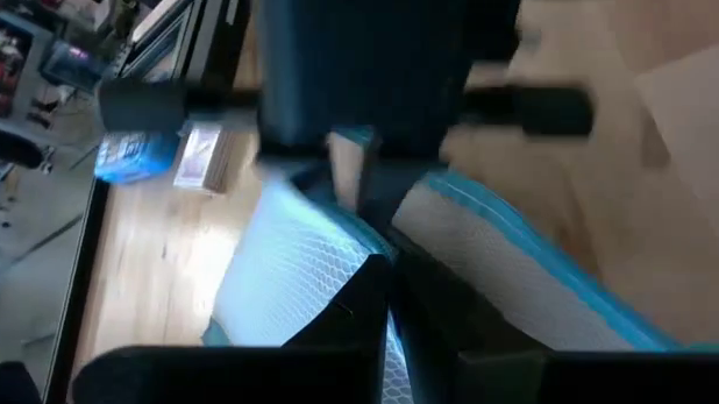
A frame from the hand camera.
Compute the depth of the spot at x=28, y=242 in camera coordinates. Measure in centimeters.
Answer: About 357.8 centimeters from the camera.
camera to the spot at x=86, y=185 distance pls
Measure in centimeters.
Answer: Roughly 312.8 centimeters from the viewpoint.
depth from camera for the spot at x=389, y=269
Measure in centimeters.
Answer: That's 9.5 centimeters.
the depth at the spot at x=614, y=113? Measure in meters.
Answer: I'd say 0.205 meters.
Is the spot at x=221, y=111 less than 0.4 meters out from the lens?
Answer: yes
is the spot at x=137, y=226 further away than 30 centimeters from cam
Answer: yes
